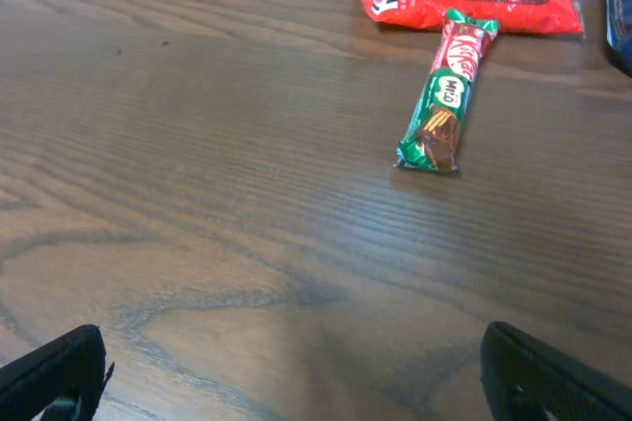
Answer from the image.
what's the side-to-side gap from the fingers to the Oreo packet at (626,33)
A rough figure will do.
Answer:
Roughly 22 cm to the right.
